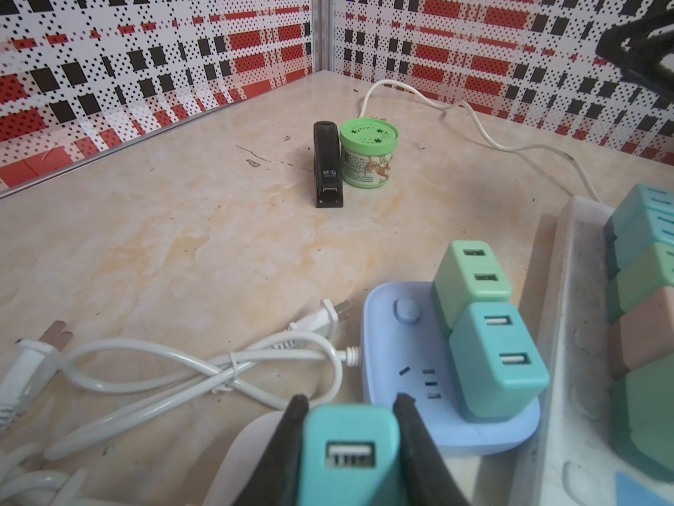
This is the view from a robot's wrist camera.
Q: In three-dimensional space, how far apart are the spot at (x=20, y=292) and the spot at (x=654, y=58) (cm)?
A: 44.1 centimetres
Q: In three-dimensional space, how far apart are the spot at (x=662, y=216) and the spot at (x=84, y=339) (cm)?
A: 41.8 centimetres
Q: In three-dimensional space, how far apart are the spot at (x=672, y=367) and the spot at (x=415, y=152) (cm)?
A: 33.6 centimetres
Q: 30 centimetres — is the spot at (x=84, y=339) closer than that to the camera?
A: yes
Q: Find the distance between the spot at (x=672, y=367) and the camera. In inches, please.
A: 4.9 inches
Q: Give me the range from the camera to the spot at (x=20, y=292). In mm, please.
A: 227 millimetres
